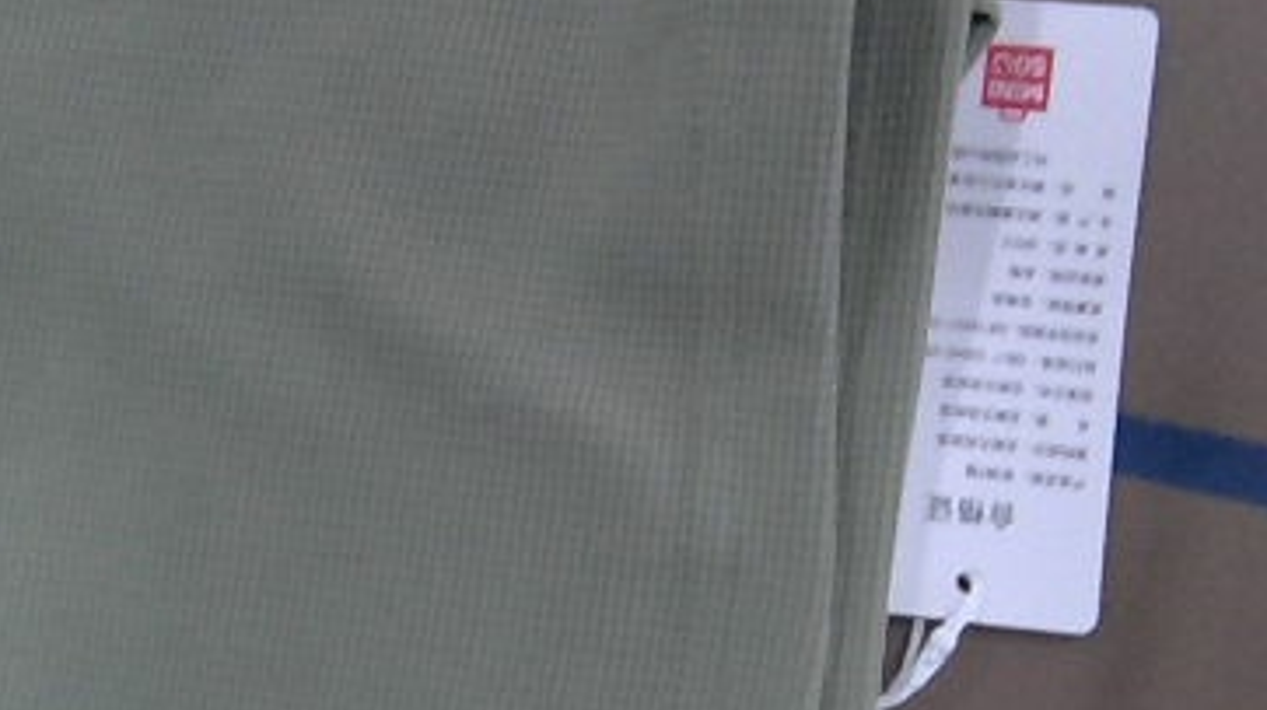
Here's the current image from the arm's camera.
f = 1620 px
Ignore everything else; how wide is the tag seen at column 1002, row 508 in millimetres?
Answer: approx. 30 millimetres
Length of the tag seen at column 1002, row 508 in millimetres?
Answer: approx. 99 millimetres
